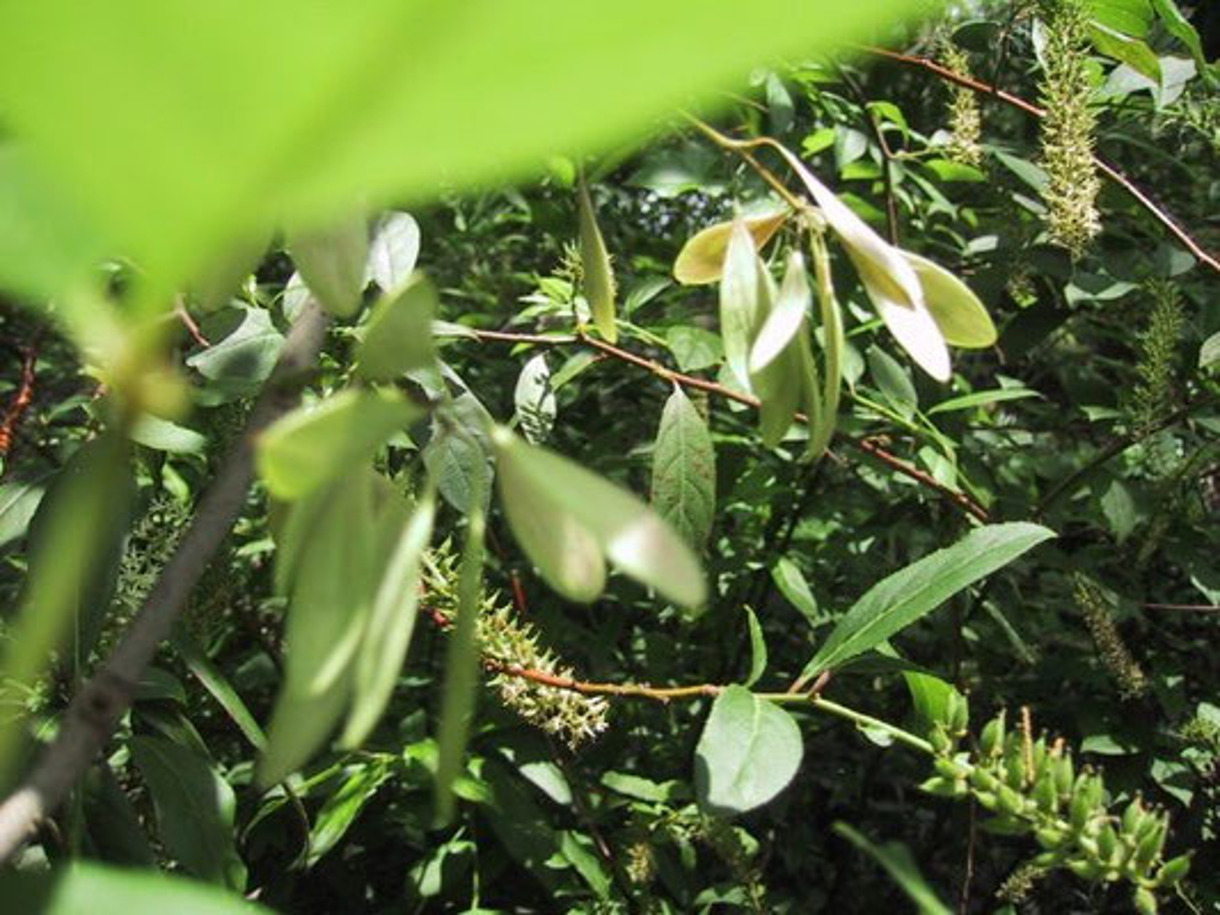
depth check: the pointed green leaf near (390, 625) vs the small green leaflet near (923, 589), which is farther
Answer in a sentence.
Answer: The small green leaflet is farther.
Compared to the narrow lance-shaped leaf near (461, 659), how much farther from the lens is the green bud cluster near (1054, 806)? Answer in a sentence.
Answer: The green bud cluster near (1054, 806) sits 0.070 meters further back.
Please report the distance between the lens and the green leaf near (323, 623). Answer in a sentence.
Answer: The green leaf near (323, 623) sits about 0.228 meters away.
Please report the distance between the lens and point (85, 101). Answer in a sentence.
Answer: It's 0.158 meters away.
